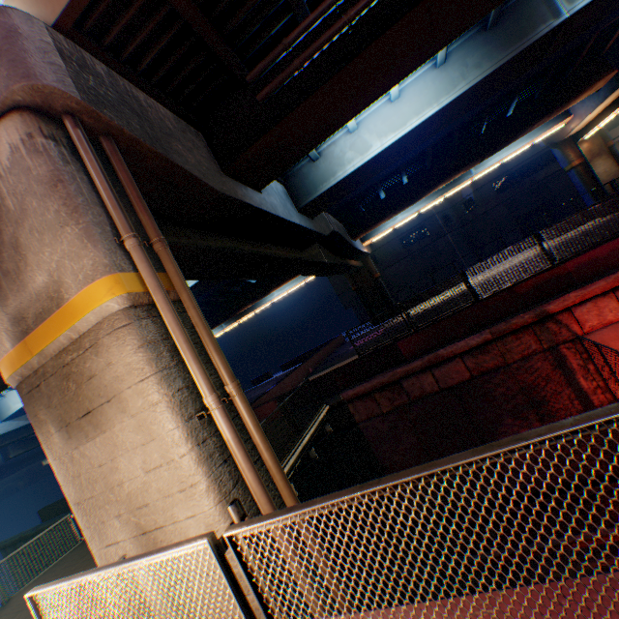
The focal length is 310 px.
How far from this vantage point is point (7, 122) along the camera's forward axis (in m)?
4.49

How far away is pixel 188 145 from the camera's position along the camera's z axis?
7.11 metres

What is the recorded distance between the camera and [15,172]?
4.52 meters

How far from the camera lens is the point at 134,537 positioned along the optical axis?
464 cm

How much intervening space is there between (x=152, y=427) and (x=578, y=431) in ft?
15.1

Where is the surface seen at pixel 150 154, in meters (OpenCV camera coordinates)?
(-3.01, -2.93, 5.85)

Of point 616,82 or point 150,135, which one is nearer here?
point 150,135

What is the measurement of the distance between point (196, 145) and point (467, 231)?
4256 centimetres

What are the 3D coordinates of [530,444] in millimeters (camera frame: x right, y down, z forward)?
(921, 562, 1290)

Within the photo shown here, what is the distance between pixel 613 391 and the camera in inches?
379

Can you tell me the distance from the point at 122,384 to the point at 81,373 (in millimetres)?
804

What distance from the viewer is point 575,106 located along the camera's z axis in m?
21.9

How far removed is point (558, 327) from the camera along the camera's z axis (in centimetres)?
1019

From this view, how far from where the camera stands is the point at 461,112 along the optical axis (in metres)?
12.3

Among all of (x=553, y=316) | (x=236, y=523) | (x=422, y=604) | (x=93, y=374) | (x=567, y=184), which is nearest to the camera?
(x=236, y=523)

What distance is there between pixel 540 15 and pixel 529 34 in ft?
1.79

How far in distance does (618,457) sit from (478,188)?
120 ft

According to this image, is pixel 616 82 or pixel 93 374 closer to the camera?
pixel 93 374

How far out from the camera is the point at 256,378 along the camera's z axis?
40000 millimetres

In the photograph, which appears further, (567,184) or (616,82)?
(567,184)

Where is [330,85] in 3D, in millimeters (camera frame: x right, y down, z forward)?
(480, -5171, 7148)

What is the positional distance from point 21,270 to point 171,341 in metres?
2.52

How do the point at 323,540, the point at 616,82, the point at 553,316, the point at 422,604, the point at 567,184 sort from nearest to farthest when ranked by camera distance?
1. the point at 422,604
2. the point at 553,316
3. the point at 323,540
4. the point at 616,82
5. the point at 567,184
